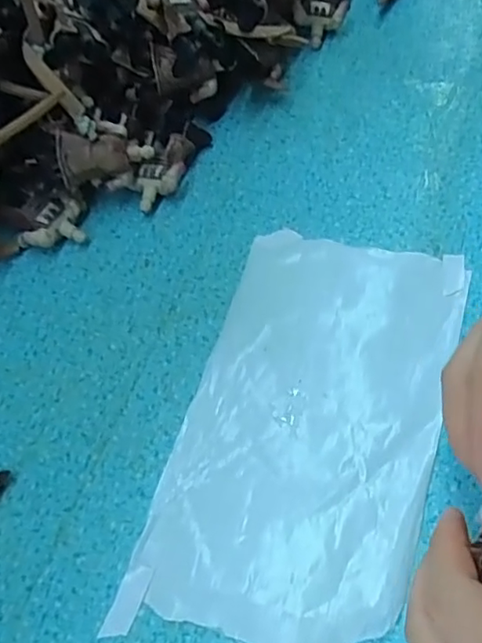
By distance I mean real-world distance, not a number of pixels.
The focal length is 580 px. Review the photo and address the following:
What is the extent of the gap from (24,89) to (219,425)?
0.759 ft

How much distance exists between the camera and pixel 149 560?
0.265 metres

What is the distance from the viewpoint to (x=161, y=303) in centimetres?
32.5

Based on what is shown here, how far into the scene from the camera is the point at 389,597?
0.236 metres

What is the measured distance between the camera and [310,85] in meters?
0.374

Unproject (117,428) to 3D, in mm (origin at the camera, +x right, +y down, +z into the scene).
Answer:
(-57, 52, 298)

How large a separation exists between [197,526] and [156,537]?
0.73 inches

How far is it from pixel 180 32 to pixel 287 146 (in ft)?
0.273

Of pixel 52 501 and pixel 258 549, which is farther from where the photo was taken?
pixel 52 501

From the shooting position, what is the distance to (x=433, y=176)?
327 mm

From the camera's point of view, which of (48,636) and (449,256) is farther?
(449,256)

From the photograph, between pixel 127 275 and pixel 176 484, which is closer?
pixel 176 484

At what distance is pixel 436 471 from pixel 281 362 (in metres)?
0.091

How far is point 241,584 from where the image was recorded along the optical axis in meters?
0.252

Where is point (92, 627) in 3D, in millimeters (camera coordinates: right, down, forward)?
(-60, 129, 260)

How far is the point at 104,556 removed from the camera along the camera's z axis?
27.2cm

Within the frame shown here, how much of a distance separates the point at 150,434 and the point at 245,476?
0.171ft

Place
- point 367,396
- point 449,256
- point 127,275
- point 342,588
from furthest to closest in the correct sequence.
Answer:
point 127,275
point 449,256
point 367,396
point 342,588

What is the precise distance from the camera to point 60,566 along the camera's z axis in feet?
0.899

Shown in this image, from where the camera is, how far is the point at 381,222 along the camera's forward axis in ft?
1.055

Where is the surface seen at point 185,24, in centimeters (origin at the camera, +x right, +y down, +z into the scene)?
(-2.7, -16.2, 32.9)

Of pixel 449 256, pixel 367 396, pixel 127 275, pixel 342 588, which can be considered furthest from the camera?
pixel 127 275

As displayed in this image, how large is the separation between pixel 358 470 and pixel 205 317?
114 millimetres
